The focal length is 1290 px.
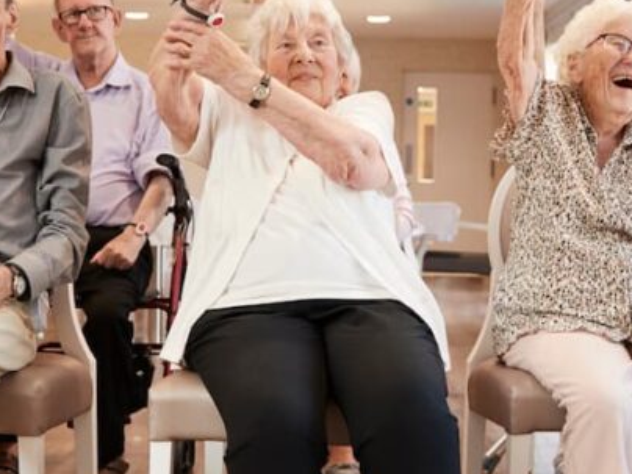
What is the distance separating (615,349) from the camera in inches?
85.8

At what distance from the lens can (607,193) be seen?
2.28 metres

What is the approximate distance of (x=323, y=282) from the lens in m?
2.10

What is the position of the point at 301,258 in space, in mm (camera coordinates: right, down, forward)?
(-24, 36, 2113)

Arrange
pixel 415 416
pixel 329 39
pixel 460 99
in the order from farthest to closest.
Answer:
pixel 460 99 → pixel 329 39 → pixel 415 416

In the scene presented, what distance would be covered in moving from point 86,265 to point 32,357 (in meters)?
0.94

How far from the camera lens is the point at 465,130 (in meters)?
14.8

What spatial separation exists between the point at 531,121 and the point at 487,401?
20.2 inches

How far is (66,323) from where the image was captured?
7.80 ft

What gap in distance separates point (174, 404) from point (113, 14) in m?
1.62

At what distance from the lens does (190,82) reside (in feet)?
7.09

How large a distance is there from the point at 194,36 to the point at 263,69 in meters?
0.26

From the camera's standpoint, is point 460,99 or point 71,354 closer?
point 71,354

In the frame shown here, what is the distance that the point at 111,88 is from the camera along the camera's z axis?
3367 mm

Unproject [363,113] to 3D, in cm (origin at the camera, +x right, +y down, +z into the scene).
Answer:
(8, -21, 221)

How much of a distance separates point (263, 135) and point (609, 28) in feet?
2.15

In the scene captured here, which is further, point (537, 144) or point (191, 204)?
point (191, 204)

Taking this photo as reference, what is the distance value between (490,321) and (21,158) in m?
0.90

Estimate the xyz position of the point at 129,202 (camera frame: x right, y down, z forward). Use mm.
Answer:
(-475, -87, 3300)

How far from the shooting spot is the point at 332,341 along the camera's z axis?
2049 millimetres

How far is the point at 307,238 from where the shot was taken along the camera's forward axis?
212 cm

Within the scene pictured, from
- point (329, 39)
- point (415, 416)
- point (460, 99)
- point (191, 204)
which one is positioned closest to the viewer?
point (415, 416)
